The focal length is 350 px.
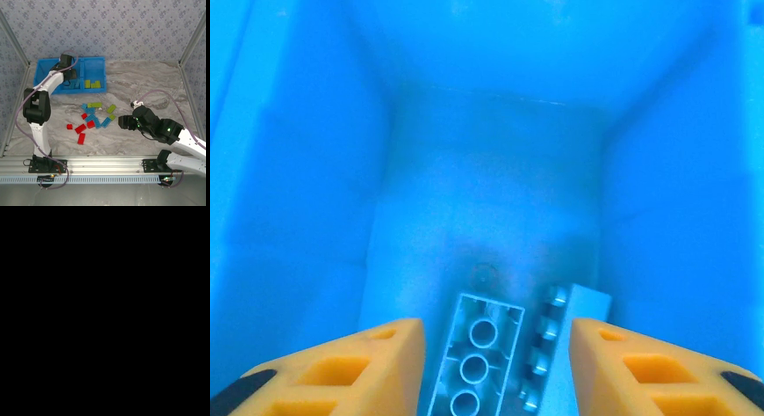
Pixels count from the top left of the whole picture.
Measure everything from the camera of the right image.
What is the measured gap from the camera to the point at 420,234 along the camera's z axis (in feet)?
0.631

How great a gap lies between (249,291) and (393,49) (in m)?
0.131

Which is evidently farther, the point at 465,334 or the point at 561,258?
the point at 561,258

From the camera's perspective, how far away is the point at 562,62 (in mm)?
172

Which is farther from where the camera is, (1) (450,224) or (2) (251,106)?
(1) (450,224)

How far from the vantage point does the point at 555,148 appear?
0.678ft

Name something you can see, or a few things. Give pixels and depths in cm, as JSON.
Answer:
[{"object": "bin floor", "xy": [487, 218], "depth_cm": 19.6}]

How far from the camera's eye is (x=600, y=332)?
79 millimetres

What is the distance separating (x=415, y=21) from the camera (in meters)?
0.157

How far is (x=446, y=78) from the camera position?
0.649 feet

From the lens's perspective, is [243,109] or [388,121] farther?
[388,121]

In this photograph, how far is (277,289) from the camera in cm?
10.5

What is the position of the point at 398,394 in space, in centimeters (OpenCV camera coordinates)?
(-1.9, 3.9, 7.2)

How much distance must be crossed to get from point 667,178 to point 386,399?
0.124m

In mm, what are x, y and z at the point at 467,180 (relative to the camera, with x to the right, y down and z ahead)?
(-11, -16, 200)

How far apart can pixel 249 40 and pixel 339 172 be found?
5.5cm

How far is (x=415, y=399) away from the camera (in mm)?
86

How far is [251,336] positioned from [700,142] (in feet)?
0.500
